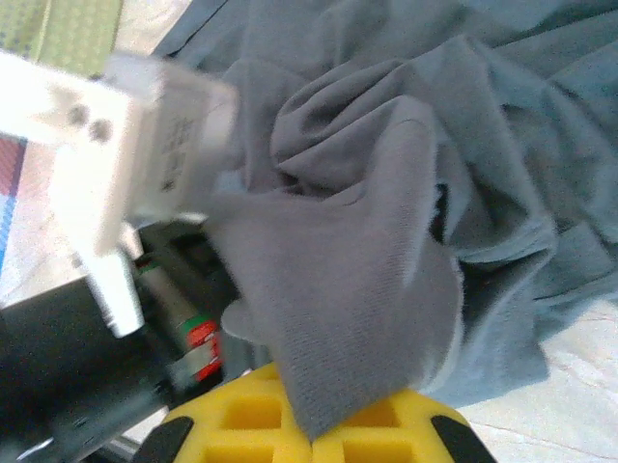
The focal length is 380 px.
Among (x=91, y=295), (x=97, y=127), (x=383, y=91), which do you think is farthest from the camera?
(x=383, y=91)

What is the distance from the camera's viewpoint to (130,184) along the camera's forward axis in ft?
0.316

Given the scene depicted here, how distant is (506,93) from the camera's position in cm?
21.9

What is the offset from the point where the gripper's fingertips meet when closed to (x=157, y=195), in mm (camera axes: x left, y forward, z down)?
(42, 11, -45)

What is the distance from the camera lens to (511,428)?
0.210m

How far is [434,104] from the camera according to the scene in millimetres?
227

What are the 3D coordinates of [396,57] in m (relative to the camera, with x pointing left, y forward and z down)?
(-0.064, 0.264, -0.123)

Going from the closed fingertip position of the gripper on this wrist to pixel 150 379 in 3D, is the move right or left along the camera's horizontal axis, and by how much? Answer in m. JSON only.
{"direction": "left", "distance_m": 0.052}

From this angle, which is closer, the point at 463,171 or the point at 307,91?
the point at 463,171

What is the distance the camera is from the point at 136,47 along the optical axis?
1.528 feet

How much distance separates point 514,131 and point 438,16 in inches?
3.90

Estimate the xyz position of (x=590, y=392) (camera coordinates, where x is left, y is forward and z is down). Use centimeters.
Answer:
(-14.9, 19.6, 8.3)

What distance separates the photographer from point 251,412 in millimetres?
72

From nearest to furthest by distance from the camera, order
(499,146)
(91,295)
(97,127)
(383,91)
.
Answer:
(97,127)
(91,295)
(499,146)
(383,91)

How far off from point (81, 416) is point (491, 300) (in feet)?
0.592

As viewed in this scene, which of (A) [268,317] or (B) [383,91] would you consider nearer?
(A) [268,317]

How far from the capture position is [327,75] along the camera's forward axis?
0.874 ft

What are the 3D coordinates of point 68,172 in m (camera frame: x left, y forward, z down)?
(0.066, 0.106, -0.017)

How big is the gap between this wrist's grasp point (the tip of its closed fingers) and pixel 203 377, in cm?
5.4

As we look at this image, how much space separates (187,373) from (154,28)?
0.463m

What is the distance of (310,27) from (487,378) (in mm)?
272

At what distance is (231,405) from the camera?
69 millimetres

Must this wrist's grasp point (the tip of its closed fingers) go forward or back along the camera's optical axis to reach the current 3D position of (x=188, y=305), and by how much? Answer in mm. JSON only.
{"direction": "forward", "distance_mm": 33}

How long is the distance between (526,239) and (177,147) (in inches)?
6.31

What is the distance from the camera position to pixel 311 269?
8.7 cm

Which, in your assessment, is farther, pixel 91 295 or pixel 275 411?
pixel 91 295

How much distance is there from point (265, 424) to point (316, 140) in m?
0.205
